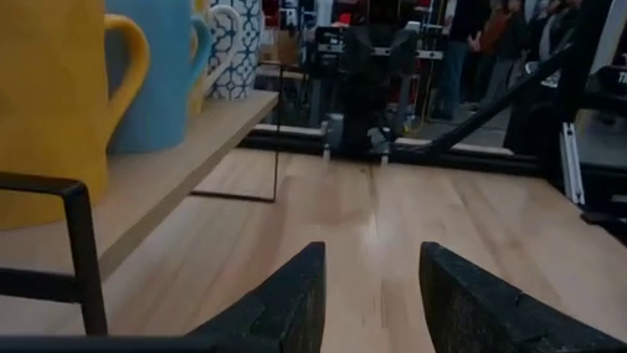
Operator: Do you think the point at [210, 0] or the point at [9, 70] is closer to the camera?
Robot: The point at [9, 70].
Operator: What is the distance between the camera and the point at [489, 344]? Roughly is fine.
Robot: 7 centimetres.
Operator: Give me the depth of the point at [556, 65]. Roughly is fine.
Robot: 67 centimetres.
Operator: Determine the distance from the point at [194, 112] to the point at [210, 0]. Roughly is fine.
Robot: 11 centimetres.
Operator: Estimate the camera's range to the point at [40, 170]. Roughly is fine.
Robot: 17 centimetres.
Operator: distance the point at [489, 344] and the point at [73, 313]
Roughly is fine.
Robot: 35 centimetres.
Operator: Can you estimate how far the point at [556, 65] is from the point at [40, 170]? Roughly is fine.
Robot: 75 centimetres.
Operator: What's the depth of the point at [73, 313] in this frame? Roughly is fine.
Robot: 32 centimetres.
